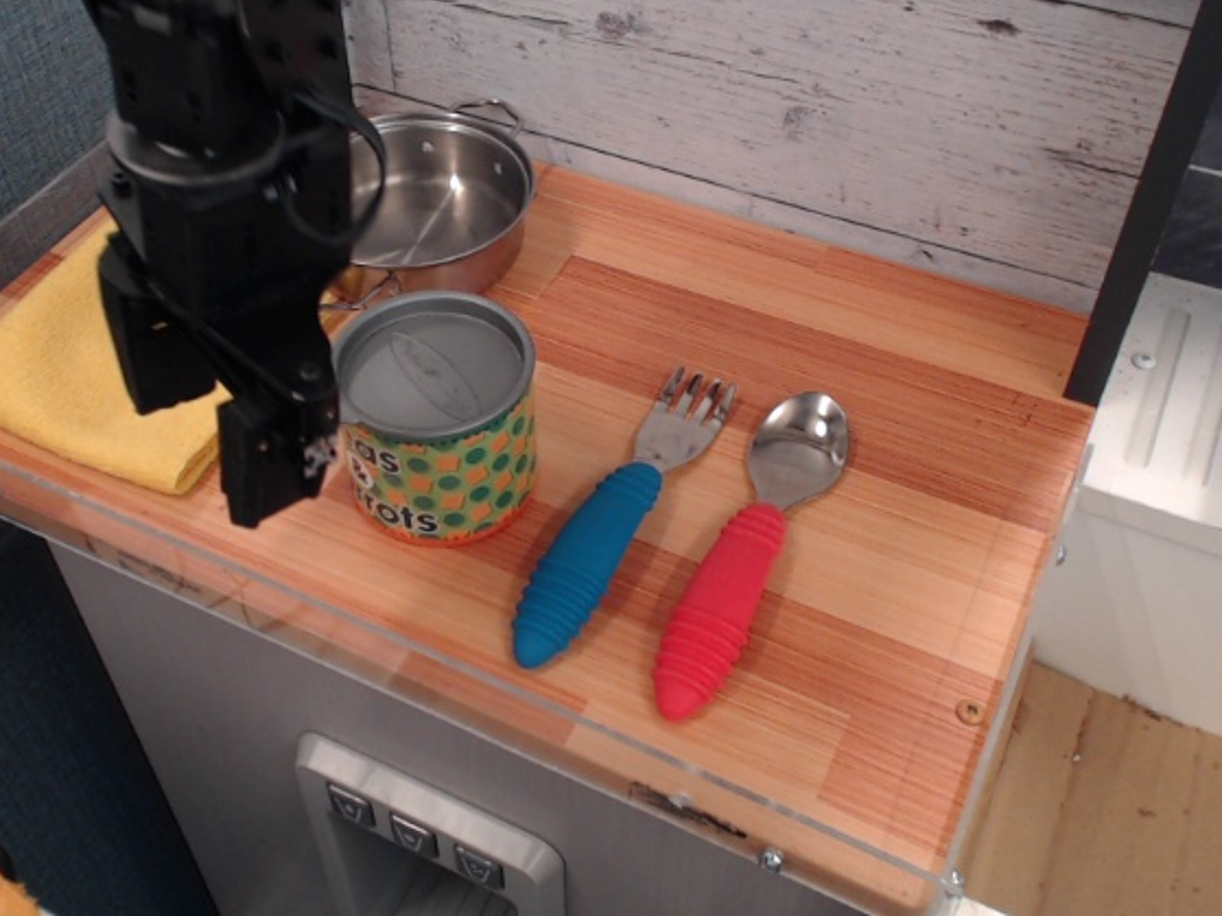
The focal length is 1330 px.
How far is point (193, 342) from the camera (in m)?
0.36
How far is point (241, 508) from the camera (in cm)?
35.6
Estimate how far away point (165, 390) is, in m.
0.40
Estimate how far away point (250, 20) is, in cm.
27.7
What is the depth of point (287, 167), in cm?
32.0
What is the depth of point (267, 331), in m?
0.33
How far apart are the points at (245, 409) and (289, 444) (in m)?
0.01
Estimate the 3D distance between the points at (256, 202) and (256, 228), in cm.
0.8
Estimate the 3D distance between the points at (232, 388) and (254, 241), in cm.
4.4
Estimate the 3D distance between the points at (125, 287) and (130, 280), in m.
0.003
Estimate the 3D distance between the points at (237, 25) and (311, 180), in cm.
4.9
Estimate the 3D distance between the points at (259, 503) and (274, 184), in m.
0.09
